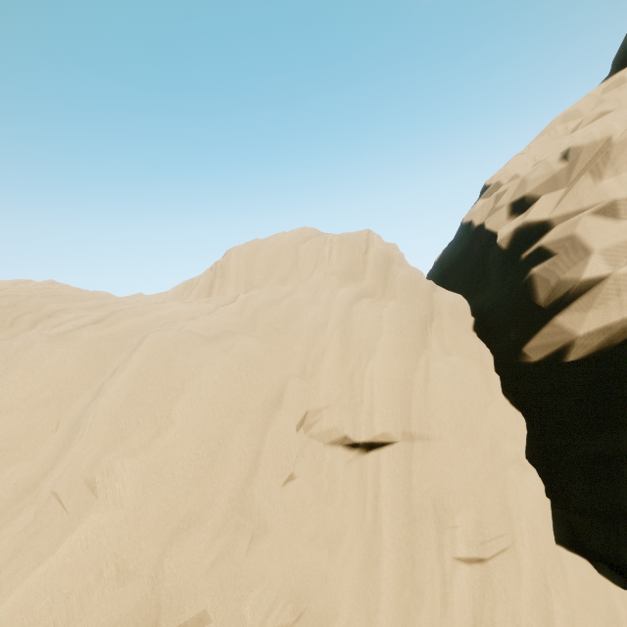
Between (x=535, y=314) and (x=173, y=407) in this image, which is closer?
(x=173, y=407)

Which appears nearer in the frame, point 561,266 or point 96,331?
point 96,331

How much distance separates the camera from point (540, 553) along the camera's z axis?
7.32 m

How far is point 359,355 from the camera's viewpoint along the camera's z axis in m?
9.16

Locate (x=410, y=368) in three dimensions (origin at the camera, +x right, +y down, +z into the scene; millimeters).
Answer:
(2704, 1535, 8695)

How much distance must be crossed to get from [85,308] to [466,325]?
15978 mm

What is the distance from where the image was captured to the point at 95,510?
5203 mm

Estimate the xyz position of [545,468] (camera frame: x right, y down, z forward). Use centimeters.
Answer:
(790, 529, 1069)

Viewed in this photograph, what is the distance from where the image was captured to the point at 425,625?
6625 mm

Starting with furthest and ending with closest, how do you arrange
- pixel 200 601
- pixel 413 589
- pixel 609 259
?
pixel 609 259
pixel 413 589
pixel 200 601

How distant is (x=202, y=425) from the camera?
21.8ft

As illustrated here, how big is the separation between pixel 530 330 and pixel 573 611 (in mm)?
6849

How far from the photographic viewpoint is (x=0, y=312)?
1299 centimetres

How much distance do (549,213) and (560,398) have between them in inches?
232

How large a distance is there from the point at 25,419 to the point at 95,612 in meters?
4.03

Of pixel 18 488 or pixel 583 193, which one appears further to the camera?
pixel 583 193

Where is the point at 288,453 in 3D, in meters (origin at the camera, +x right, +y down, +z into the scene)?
(-0.57, 3.17, 7.13)

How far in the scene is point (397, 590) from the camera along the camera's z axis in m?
6.92

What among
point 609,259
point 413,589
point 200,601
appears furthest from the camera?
point 609,259

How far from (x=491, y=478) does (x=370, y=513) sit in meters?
3.05

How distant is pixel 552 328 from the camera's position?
9156 mm

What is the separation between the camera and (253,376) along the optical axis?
7789 millimetres

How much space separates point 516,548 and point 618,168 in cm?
1047
